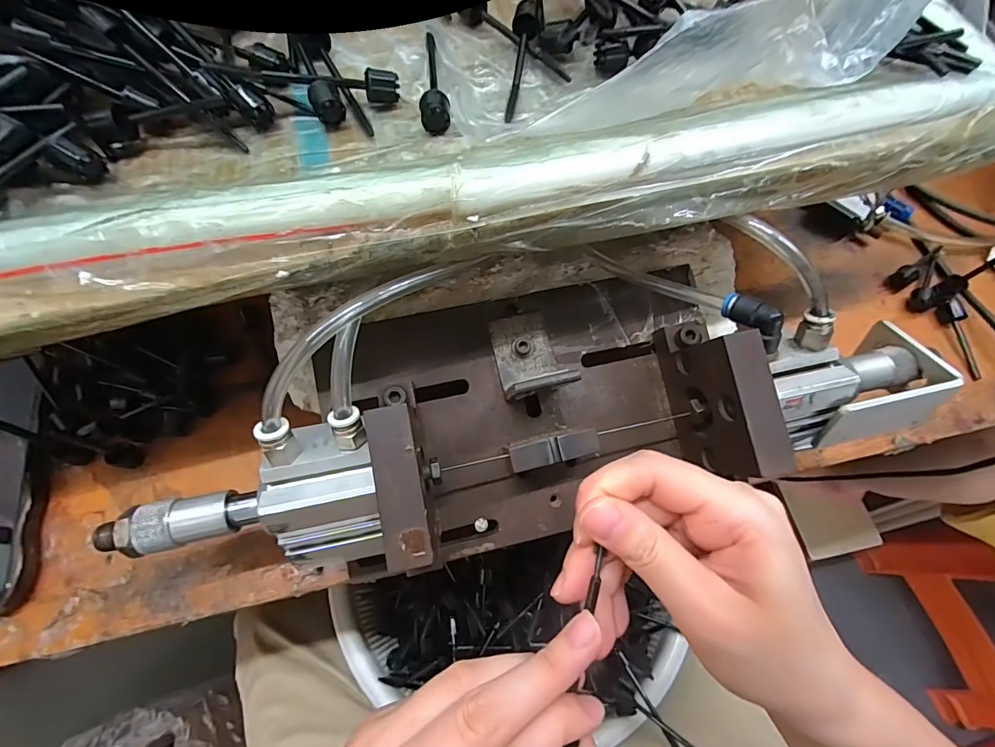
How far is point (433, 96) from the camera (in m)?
0.227
